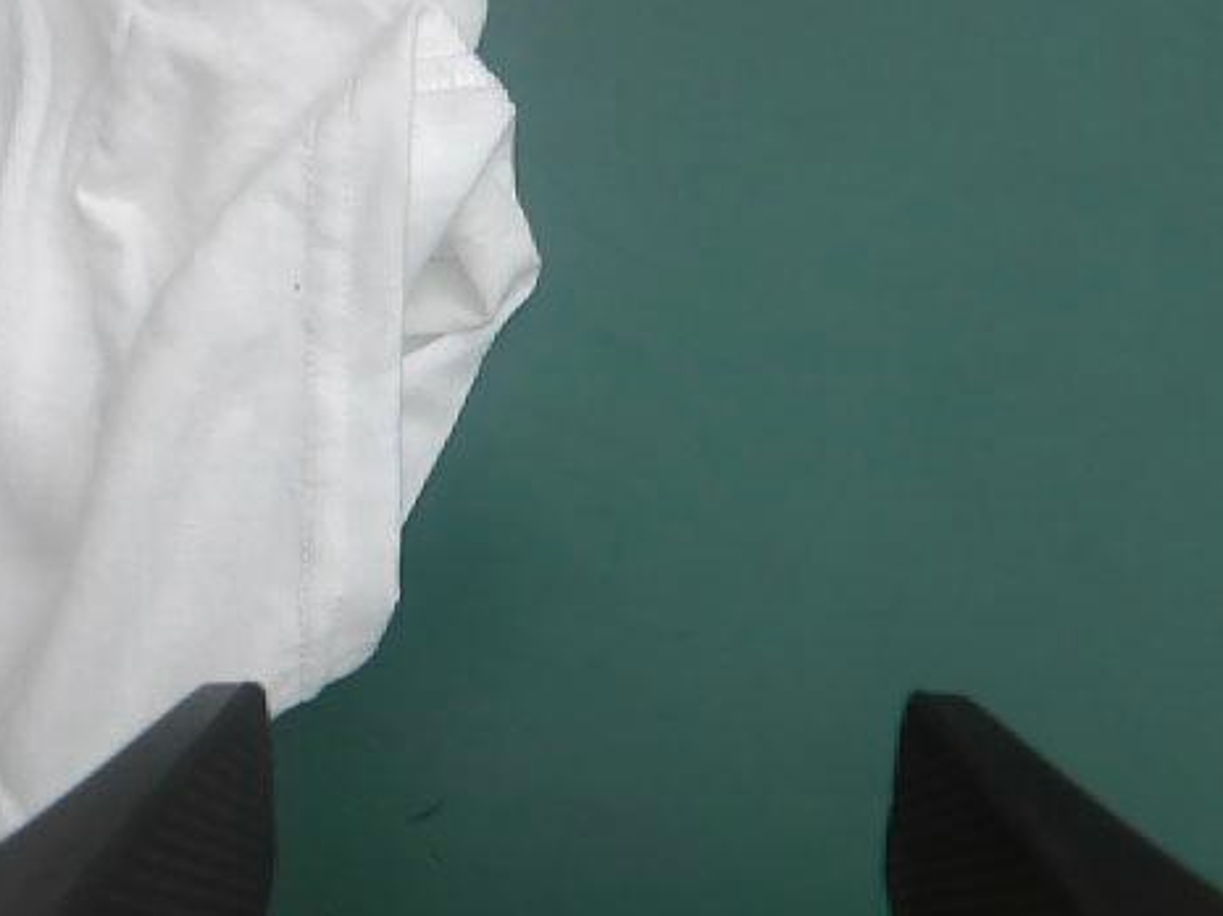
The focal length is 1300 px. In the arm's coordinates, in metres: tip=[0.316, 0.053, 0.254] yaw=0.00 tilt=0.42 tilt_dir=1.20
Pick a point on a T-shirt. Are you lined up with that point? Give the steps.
T-shirt: at (132, 248)
Going straight down, the gripper lands at: (447, 601)
Error right in the picture: about -0.069 m
Error up in the picture: about 0.074 m
Picture right, in the arm's axes = (cos(yaw), sin(yaw)) = (cos(0.00), sin(0.00)) = (1.000, 0.000)
Picture up, in the arm's axes = (-sin(yaw), cos(yaw)) = (0.000, 1.000)
Move = error right * picture right + error up * picture up = -0.069 * (1.000, 0.000) + 0.074 * (0.000, 1.000) = (-0.069, 0.074) m
Target = tip + move = (0.316, 0.053) + (-0.069, 0.074) = (0.247, 0.127) m
Length of the move = sqrt((-0.069)^2 + 0.074^2) = 0.101 m
Lined up (within 0.02 m)? 0.101 >= 0.02, so no
